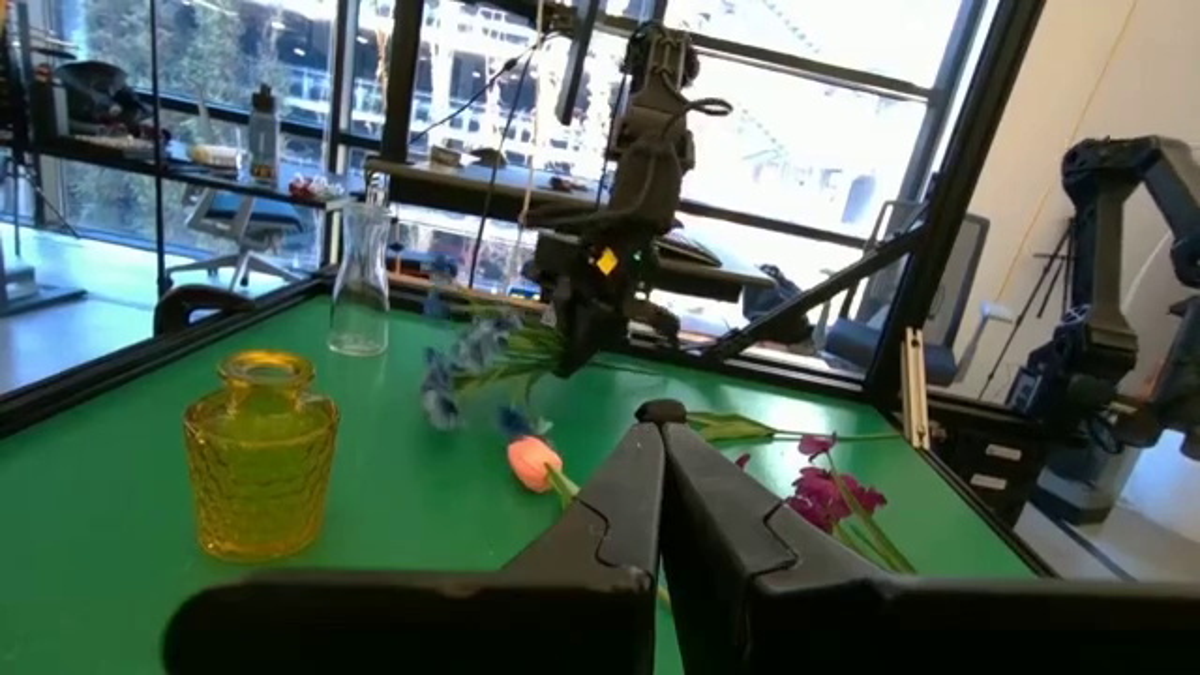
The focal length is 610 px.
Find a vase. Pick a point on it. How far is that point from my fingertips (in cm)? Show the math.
Where the fingertips would meet: pixel (662, 450), depth: about 11.0 cm
Vase: pixel (259, 428), depth: about 30.1 cm
Ahead = object depth - fingertip depth = 30.1 - 11.0 = 19.1 cm
Right of the fingertips: about -18.3 cm
Down from the fingertips: about 2.3 cm
Total distance = sqrt(ahead^2 + right^2 + down^2) = sqrt(19.1^2 + (-18.3)^2 + 2.3^2) = 26.6 cm
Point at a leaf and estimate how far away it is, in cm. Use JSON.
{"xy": [722, 428], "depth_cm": 60.9}
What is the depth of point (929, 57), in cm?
337.8
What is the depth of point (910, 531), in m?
0.499
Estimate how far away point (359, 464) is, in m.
0.428
